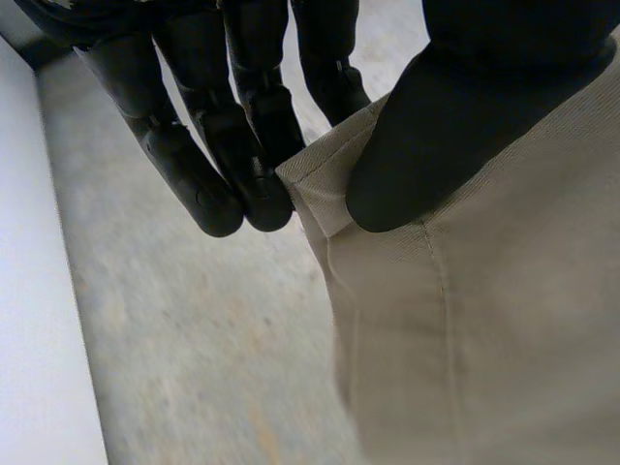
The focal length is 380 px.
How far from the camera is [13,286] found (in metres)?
0.550

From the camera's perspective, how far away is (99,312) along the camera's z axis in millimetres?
654

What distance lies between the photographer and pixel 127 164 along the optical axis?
2.539 ft

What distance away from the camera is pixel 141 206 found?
0.725 meters

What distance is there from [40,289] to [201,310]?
0.252 m

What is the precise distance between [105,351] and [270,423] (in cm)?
30.7

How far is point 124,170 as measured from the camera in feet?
2.520

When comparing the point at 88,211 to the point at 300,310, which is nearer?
the point at 300,310

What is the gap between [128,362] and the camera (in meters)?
0.614

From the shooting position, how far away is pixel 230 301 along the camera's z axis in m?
0.626

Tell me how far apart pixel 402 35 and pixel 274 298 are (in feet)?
2.295

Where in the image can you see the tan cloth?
[483,338]

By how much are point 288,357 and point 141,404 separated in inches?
9.49

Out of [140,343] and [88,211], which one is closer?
[140,343]

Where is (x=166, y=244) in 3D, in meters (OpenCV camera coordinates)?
(-0.261, 0.016, 0.685)

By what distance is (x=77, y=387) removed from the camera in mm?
584

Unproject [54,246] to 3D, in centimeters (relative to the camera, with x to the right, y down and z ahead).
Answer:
(-46.8, 2.0, 68.9)
